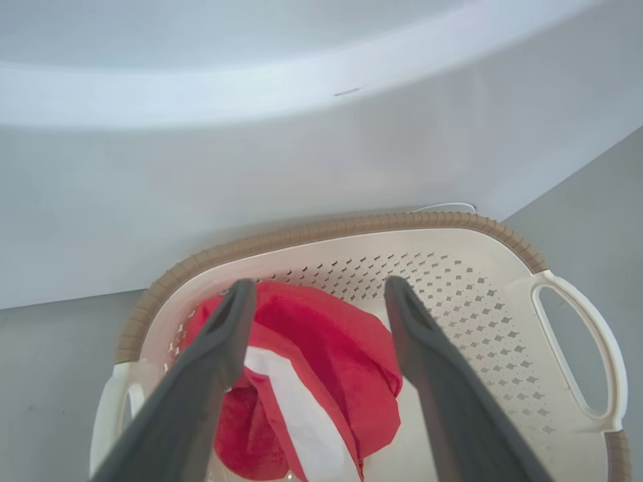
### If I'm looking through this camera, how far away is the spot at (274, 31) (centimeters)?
11.1

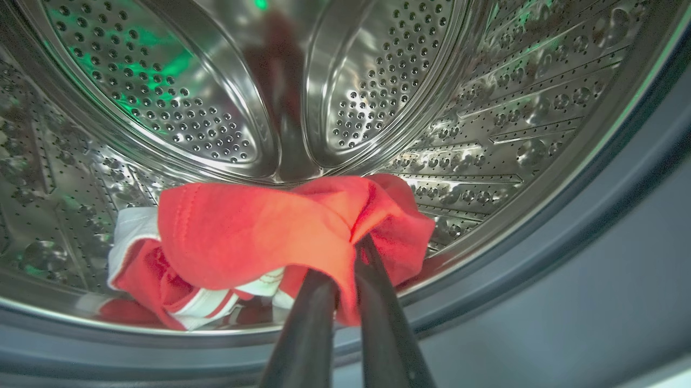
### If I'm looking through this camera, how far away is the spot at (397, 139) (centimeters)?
37.5

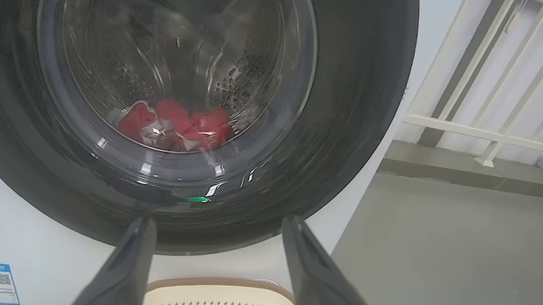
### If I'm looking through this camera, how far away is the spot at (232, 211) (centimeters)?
42.3

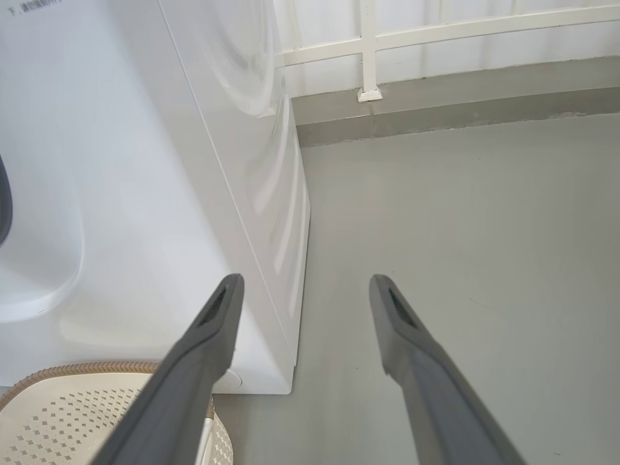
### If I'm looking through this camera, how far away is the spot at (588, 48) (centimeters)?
96.4

